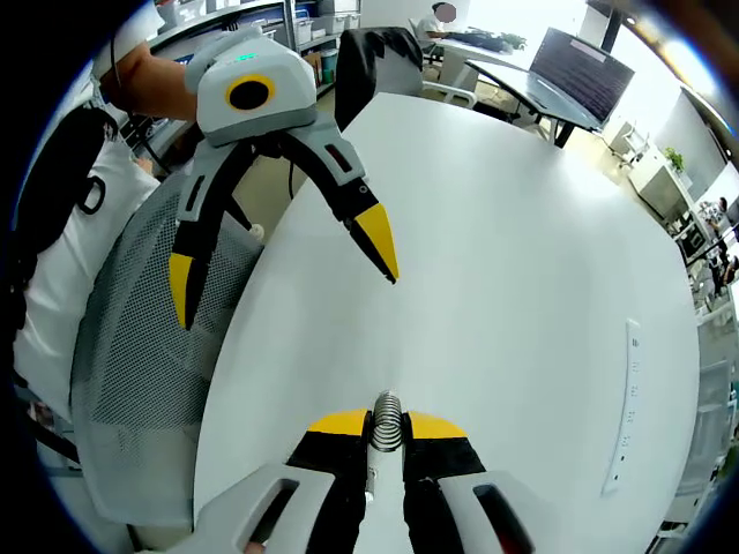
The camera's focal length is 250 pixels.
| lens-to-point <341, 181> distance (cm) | 13.7 |
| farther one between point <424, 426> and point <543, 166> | point <543, 166> |
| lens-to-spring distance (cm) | 10.2 |
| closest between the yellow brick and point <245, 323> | Yellow brick not visible. |
